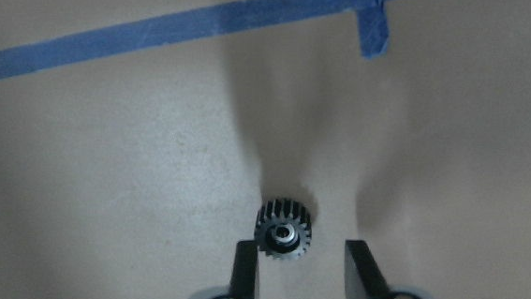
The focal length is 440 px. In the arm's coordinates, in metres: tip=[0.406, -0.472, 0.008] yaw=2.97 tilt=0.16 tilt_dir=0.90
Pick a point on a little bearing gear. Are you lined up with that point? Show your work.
Little bearing gear: at (282, 227)
Where the gripper would land: (301, 258)
Error right in the image ~ -0.007 m
Error up in the image ~ 0.012 m
Image right, in the arm's axes = (cos(yaw), sin(yaw)) = (cos(2.97), sin(2.97)) = (-0.985, 0.171)
Image up, in the arm's axes = (-sin(yaw), cos(yaw)) = (-0.171, -0.985)
Move = error right * image right + error up * image up = -0.007 * (-0.985, 0.171) + 0.012 * (-0.171, -0.985) = (0.005, -0.013) m
Target = tip + move = (0.406, -0.472) + (0.005, -0.013) = (0.411, -0.485) m
Length of the move = sqrt(0.005**2 + (-0.013)**2) = 0.014 m
Lined up (within 0.02 m)? 0.014 < 0.02, so yes
